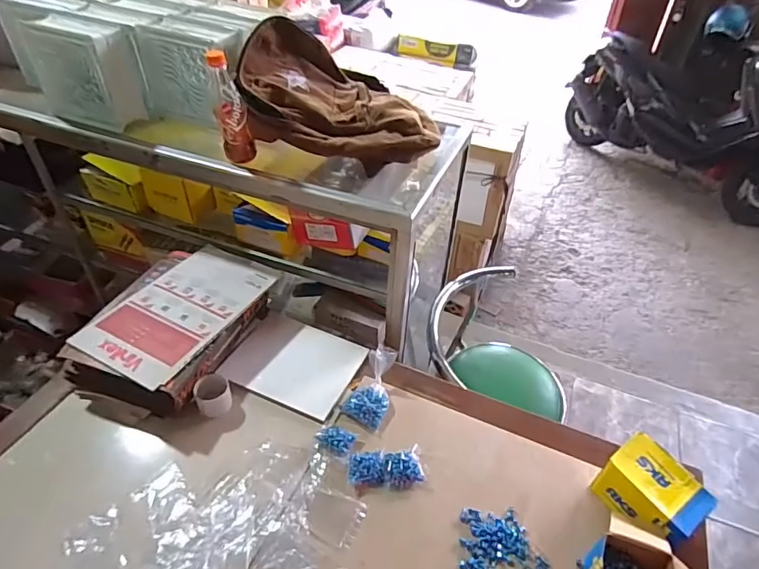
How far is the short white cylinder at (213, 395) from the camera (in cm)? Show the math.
Edges: (213, 373), (213, 418)
True span ≈ 8.4 cm
Apparent span = 418 − 373 = 45 px
Focal length ≈ 480 px
Distance = focal length × true span ÷ apparent span = 480 × 8.4 ÷ 45 = 89.6 cm
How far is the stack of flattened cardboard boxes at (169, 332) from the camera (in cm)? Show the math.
Edges: (100, 395), (254, 262)
True span ≈ 41.0 cm
Apparent span = √((254 − 100)² + (395 − 262)²) = 203 px
Distance = focal length × true span ÷ apparent span = 480 × 41.0 ÷ 203 = 96.9 cm
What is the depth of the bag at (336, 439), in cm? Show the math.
Edges: (316, 432), (352, 449)
True span ≈ 7.2 cm
Apparent span = √((352 − 316)² + (449 − 432)²) = 40 px
Distance = focal length × true span ÷ apparent span = 480 × 7.2 ÷ 40 = 86.4 cm
